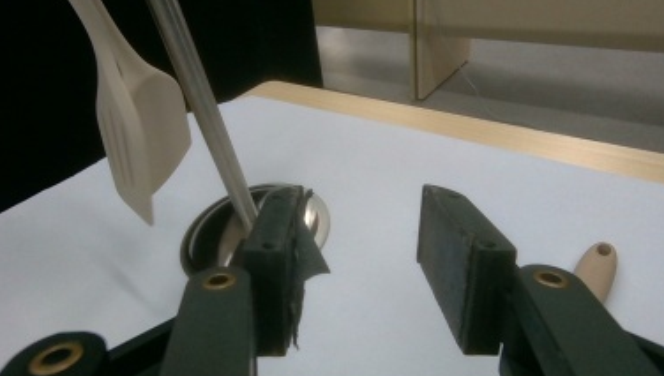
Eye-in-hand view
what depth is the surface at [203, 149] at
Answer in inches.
Somewhere near 20.6 inches.
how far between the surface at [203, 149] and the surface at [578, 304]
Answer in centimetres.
Approximately 51.5 centimetres.
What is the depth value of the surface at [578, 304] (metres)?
Its depth is about 0.062 metres.
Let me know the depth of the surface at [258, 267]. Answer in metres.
That's 0.071 metres.
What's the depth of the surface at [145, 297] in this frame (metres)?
Roughly 0.334 metres from the viewpoint.
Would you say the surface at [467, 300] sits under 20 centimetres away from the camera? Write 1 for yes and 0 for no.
1
